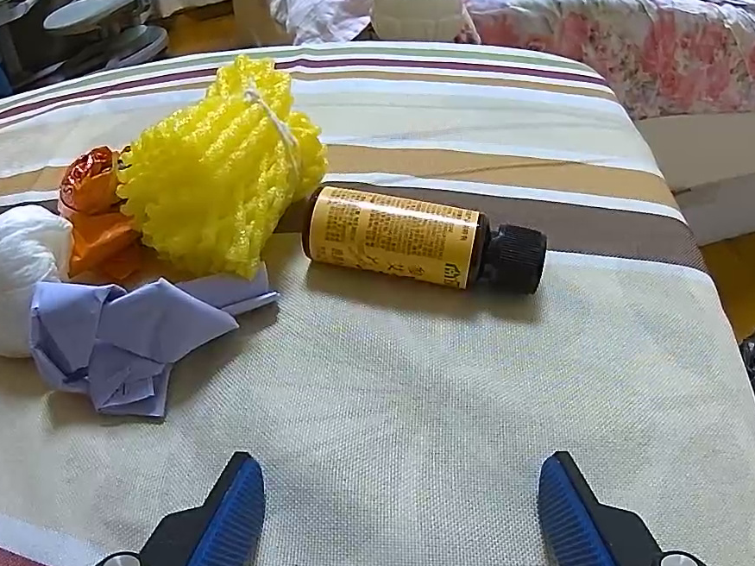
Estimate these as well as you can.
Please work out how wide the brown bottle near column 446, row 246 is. 2.3 cm
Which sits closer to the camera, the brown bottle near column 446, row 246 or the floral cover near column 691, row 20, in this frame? the brown bottle
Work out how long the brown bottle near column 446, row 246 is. 7.1 cm
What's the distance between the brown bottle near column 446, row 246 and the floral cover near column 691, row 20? 73.1 cm
